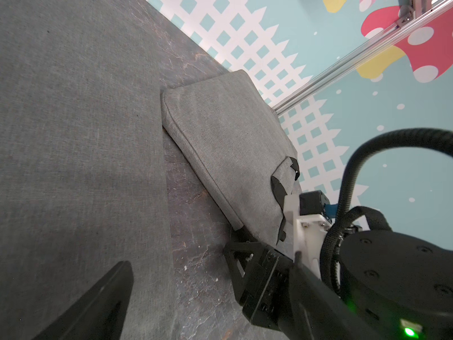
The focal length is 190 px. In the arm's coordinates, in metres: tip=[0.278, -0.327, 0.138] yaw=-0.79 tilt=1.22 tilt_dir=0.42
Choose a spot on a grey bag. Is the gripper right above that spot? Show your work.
Grey bag: at (222, 125)
Where the gripper would land: (131, 284)
Gap right in the picture ≈ 0.118 m
Gap up in the picture ≈ 0.243 m
Picture right, in the arm's axes = (cos(yaw), sin(yaw)) = (cos(-0.79), sin(-0.79)) = (0.704, -0.710)
Picture up, in the arm's axes = (-sin(yaw), cos(yaw)) = (0.710, 0.704)
Move = gap right · picture right + gap up · picture up = 0.118 · (0.704, -0.710) + 0.243 · (0.710, 0.704) = (0.256, 0.087) m
New position = tip + move = (0.278, -0.327) + (0.256, 0.087) = (0.534, -0.240) m
Length of the move = √(0.256² + 0.087²) = 0.270 m
Lined up (within 0.02 m)? 0.270 ≥ 0.02, so no
